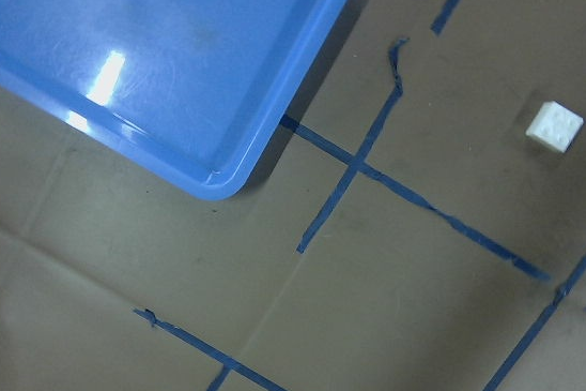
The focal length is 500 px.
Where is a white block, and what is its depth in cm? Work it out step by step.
Position in the image: (556, 125)
Opposite edges: (537, 115), (572, 137)
Span in pixels = √((572 − 537)² + (137 − 115)²) = 41 px
Real span ≈ 3.6 cm
Distance from the camera = focal length × real span / span in pixels = 500 × 3.6 / 41 = 43.9 cm
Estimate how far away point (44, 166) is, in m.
0.483
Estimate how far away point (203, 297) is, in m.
0.500
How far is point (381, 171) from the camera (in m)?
0.470
